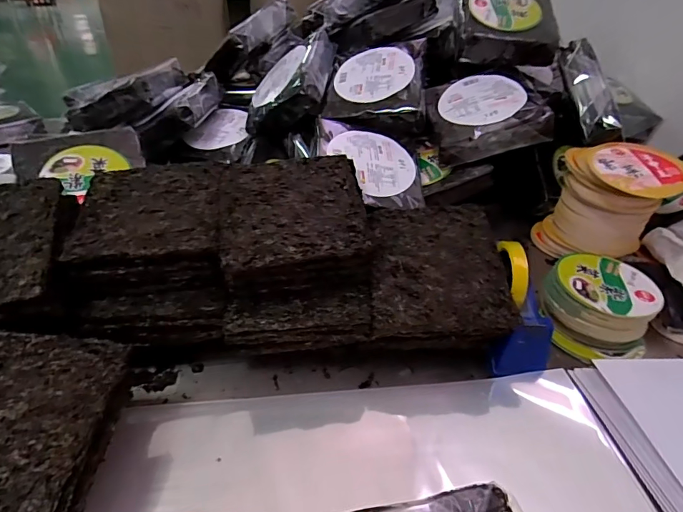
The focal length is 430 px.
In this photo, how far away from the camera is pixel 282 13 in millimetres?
1027

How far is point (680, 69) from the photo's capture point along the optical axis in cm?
97.8

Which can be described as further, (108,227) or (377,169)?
(377,169)

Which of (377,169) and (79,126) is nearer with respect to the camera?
(377,169)

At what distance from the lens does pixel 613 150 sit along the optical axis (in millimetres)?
727

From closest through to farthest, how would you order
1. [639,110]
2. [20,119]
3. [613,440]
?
1. [613,440]
2. [639,110]
3. [20,119]

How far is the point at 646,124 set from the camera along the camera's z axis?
1003 millimetres

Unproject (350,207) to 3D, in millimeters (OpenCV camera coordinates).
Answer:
(11, -63, 554)

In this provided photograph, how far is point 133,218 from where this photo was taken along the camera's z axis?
0.551 meters

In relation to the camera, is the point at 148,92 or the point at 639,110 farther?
the point at 639,110

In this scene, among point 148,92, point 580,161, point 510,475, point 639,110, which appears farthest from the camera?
point 639,110

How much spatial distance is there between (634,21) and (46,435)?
143.3 centimetres

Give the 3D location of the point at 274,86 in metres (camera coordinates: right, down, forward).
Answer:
(-0.135, -0.345, 0.873)

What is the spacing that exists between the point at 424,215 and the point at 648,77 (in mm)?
875

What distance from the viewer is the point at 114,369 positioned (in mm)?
436

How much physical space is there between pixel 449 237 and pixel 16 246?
543mm

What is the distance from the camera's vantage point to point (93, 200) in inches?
22.90

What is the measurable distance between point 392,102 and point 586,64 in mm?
373

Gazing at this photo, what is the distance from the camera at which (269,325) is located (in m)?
0.525

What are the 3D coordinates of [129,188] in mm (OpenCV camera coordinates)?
(-297, -94, 601)

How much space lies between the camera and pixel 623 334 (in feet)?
1.939

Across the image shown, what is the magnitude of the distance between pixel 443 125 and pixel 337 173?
0.289 m

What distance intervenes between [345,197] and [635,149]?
1.745ft
